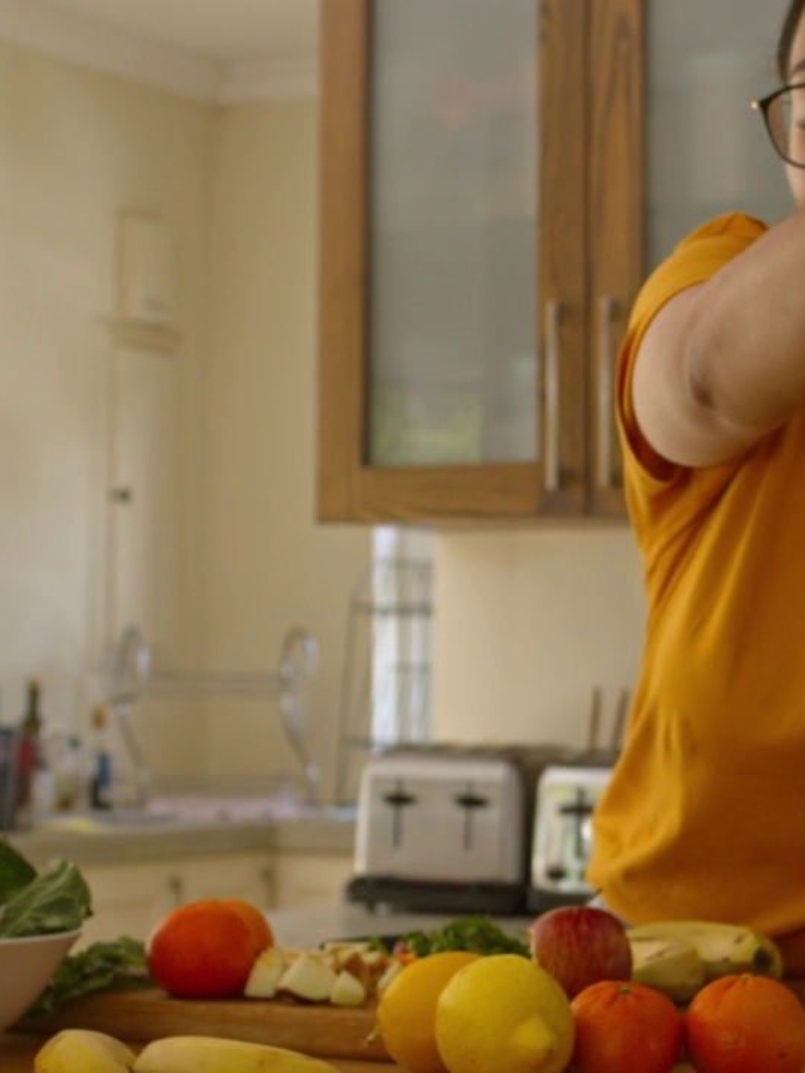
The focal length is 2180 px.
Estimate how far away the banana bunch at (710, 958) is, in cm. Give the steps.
Opposite edges: (632, 969), (780, 952)
True span ~ 8.0 cm
Span in the image = sqrt((780 - 632)**2 + (969 - 952)**2) = 149 px
Distance = focal length * true span / span in the image = 2180 * 8.0 / 149 = 117.0 cm
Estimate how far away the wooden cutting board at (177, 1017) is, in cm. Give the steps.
Opposite edges: (14, 1026), (385, 1049)
True span ~ 19.7 cm
Span in the image = sqrt((385 - 14)**2 + (1049 - 1026)**2) = 372 px
Distance = focal length * true span / span in the image = 2180 * 19.7 / 372 = 115.4 cm
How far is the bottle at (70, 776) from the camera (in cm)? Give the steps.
Opposite edges: (71, 733), (69, 811)
True span ~ 14.6 cm
Span in the image = sqrt((71 - 69)**2 + (811 - 733)**2) = 78 px
Distance = focal length * true span / span in the image = 2180 * 14.6 / 78 = 408.1 cm
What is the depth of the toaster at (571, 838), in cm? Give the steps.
Opposite edges: (575, 765), (554, 906)
True span ~ 17.3 cm
Span in the image = sqrt((575 - 554)**2 + (906 - 765)**2) = 143 px
Distance = focal length * true span / span in the image = 2180 * 17.3 / 143 = 263.7 cm
